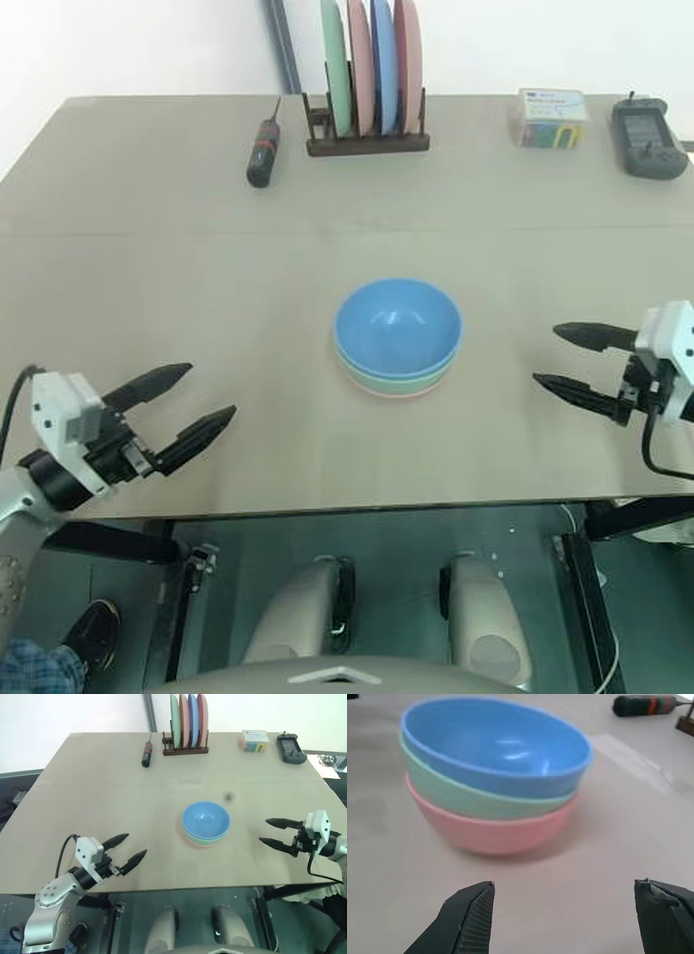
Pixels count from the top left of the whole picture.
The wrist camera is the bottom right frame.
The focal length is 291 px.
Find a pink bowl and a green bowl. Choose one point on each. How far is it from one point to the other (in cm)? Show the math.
Pink bowl: pixel (492, 833), depth ≈ 19.2 cm
Green bowl: pixel (467, 792), depth ≈ 17.1 cm
Offset in the image plane ≈ 2.5 cm
Depth offset = 19.2 − 17.1 = 2.1 cm
Distance = √(offset in the image plane² + depth offset²) = √(2.5² + 2.1²) = 3.3 cm
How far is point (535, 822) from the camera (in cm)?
19.4
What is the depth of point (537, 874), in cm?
22.7
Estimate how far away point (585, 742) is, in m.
0.230
